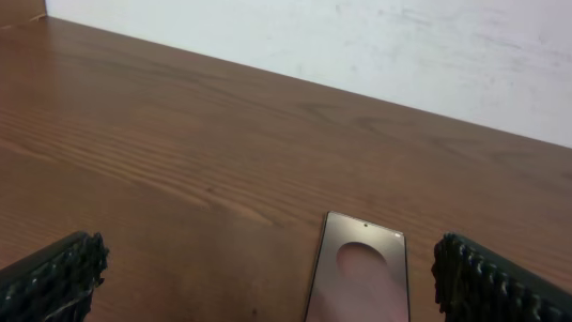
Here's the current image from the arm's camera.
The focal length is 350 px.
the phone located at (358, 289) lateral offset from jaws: 0.072 metres right
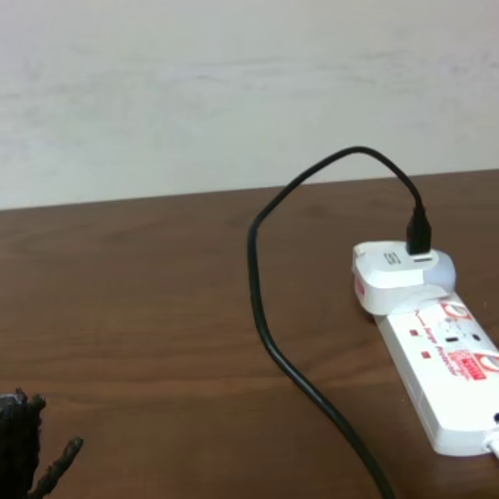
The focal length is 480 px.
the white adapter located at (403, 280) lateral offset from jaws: 0.098 metres right
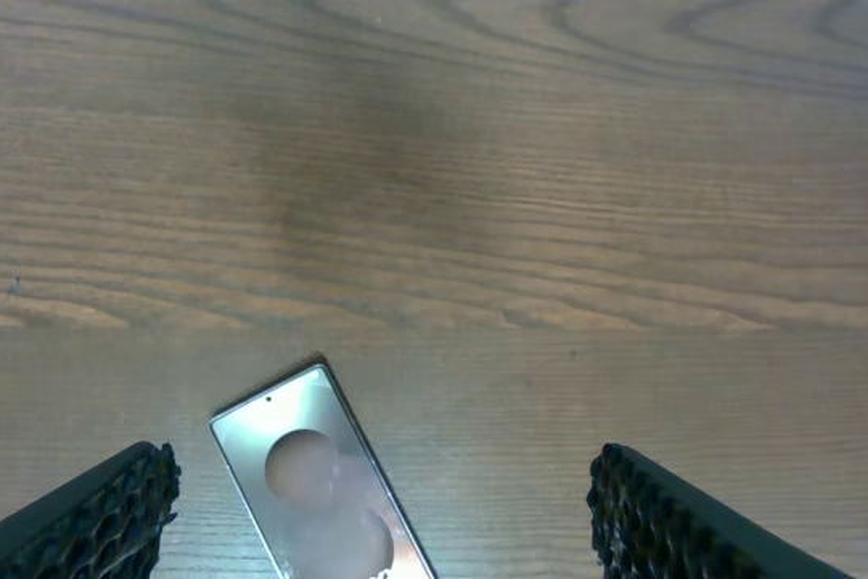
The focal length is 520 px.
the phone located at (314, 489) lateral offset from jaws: 0.042 metres left
